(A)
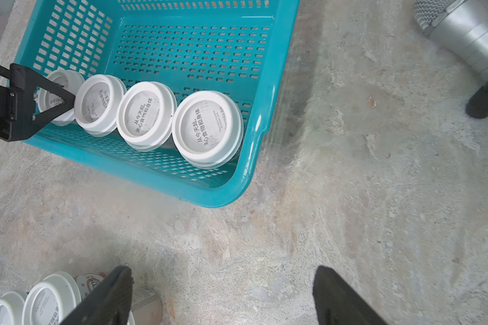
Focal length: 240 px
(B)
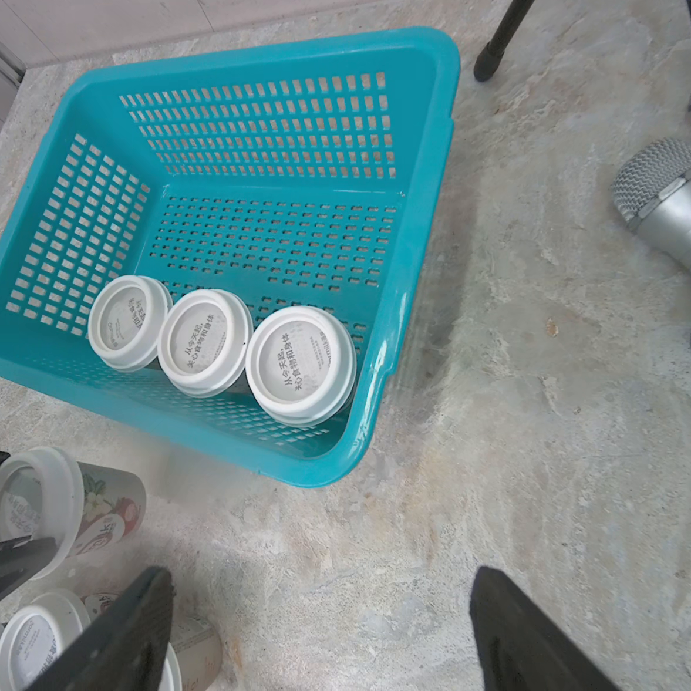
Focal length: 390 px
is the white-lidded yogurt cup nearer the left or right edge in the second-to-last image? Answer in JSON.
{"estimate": "left"}
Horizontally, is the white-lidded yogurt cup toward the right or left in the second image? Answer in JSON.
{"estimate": "left"}
